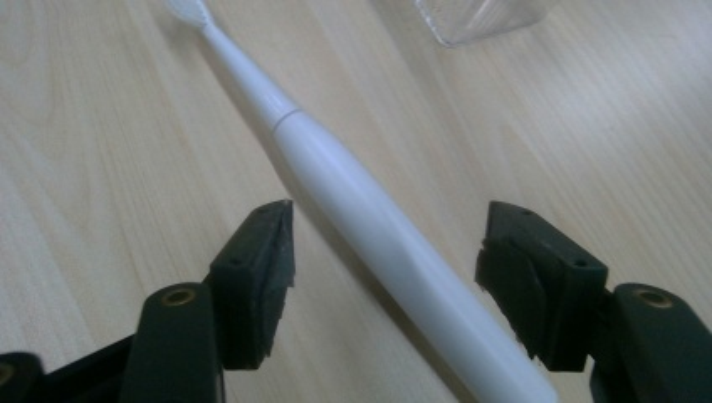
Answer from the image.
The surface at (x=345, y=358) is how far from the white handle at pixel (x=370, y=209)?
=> About 6.1cm.
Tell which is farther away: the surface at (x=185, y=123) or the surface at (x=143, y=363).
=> The surface at (x=185, y=123).
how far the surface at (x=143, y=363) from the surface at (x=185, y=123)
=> About 12.8cm.
